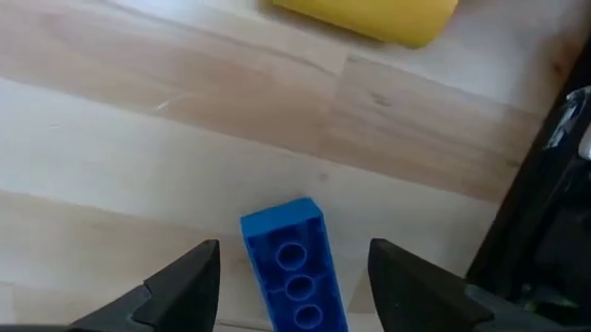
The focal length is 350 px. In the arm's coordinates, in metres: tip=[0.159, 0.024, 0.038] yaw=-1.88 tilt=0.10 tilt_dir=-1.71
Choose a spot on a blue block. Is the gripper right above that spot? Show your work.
Blue block: at (284, 231)
Spot straight below the gripper: (276, 212)
Offset right in the image ≈ 0.002 m
Offset up in the image ≈ -0.006 m
Image right, in the arm's axes = (cos(yaw), sin(yaw)) = (cos(-1.88), sin(-1.88)) = (-0.304, -0.953)
Image up, in the arm's axes = (-sin(yaw), cos(yaw)) = (0.953, -0.304)
Move = offset right × image right + offset up × image up = 0.002 × (-0.304, -0.953) + (-0.006) × (0.953, -0.304) = (-0.006, 0.000) m
Goal = tip + move = (0.159, 0.024) + (-0.006, 0.000) = (0.153, 0.024) m
Distance to move = √((-0.006)² + 0.000²) = 0.006 m
Lined up (within 0.02 m)? 0.006 < 0.02, so yes
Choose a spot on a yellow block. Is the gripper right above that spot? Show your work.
Yellow block: at (403, 22)
Spot straight below the gripper: (276, 212)
Offset right in the image ≈ 0.039 m
Offset up in the image ≈ 0.070 m
Image right, in the arm's axes = (cos(yaw), sin(yaw)) = (cos(-1.88), sin(-1.88)) = (-0.304, -0.953)
Image up, in the arm's axes = (-sin(yaw), cos(yaw)) = (0.953, -0.304)
Move = offset right × image right + offset up × image up = 0.039 × (-0.304, -0.953) + 0.070 × (0.953, -0.304) = (0.055, -0.058) m
Goal = tip + move = (0.159, 0.024) + (0.055, -0.058) = (0.214, -0.034) m
Distance to move = √(0.055² + (-0.058)²) = 0.080 m
Lined up (within 0.02 m)? 0.080 ≥ 0.02, so no
